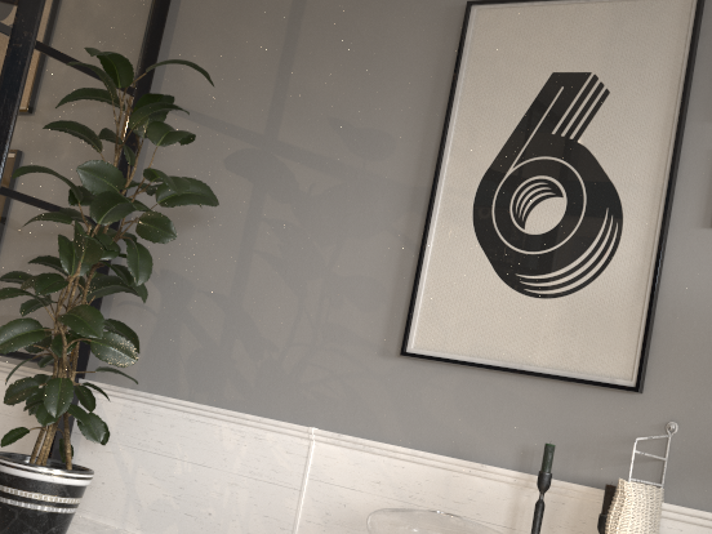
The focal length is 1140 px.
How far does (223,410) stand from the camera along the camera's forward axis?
162 inches

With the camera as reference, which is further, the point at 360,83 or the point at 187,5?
the point at 187,5

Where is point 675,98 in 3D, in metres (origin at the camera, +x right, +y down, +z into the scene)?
(0.95, -0.50, 3.44)

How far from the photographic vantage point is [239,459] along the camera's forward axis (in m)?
4.06

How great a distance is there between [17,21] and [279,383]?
1518 millimetres

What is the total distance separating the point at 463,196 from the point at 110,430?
1708 mm

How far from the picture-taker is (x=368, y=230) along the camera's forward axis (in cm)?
397

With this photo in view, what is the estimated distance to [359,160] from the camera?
160 inches

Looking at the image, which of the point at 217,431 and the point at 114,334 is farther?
the point at 217,431

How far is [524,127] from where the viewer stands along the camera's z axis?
3701mm

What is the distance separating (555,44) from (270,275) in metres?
1.30

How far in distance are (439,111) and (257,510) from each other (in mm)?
1515

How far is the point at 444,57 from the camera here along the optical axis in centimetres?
396

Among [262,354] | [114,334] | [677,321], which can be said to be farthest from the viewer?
[262,354]

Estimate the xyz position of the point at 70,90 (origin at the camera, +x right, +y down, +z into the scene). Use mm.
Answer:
(-1115, -687, 4399)

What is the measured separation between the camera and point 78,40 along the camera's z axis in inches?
174

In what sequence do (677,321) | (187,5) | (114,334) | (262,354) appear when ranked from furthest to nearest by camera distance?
(187,5) → (262,354) → (114,334) → (677,321)

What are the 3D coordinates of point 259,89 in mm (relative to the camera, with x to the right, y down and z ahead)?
(-373, -688, 4400)

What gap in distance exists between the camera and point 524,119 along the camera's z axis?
3707 mm

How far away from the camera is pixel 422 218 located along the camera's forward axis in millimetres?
3863

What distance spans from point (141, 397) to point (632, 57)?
2189mm

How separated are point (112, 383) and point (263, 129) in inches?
45.9

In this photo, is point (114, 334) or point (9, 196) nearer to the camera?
point (114, 334)
